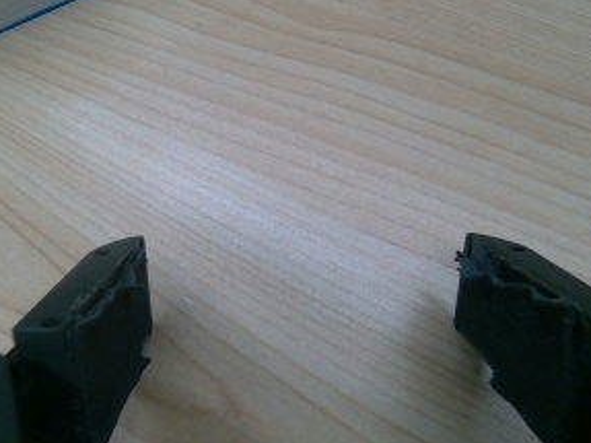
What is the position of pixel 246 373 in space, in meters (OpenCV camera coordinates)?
(-0.011, 0.034, 0.099)

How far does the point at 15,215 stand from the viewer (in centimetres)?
11.5

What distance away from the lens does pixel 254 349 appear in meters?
0.10

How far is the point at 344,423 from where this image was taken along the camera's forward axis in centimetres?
9.6

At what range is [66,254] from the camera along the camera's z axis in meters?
0.11

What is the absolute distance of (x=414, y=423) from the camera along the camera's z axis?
0.10 m

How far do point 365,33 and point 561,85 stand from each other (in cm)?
6.7

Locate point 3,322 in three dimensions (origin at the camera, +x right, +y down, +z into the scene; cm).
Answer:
(-6.9, 2.4, 10.0)

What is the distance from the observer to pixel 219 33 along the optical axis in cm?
15.8

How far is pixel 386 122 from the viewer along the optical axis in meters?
0.14

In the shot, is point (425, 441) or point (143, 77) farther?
point (143, 77)

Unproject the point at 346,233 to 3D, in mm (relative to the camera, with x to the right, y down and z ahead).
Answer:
(13, 3, 120)

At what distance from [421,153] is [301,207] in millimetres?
41

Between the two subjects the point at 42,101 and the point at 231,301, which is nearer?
the point at 231,301

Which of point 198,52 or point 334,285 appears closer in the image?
point 334,285

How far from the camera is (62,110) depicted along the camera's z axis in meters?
0.14

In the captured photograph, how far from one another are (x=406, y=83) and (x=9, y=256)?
12.8 centimetres

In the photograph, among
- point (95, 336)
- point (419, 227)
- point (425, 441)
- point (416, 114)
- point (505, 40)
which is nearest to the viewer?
point (95, 336)

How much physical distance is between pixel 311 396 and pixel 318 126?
79mm

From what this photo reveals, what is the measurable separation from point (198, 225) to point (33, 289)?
0.141 feet

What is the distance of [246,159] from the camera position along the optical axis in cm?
13.0

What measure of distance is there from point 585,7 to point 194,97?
14.9 cm

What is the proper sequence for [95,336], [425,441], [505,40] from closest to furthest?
[95,336] < [425,441] < [505,40]
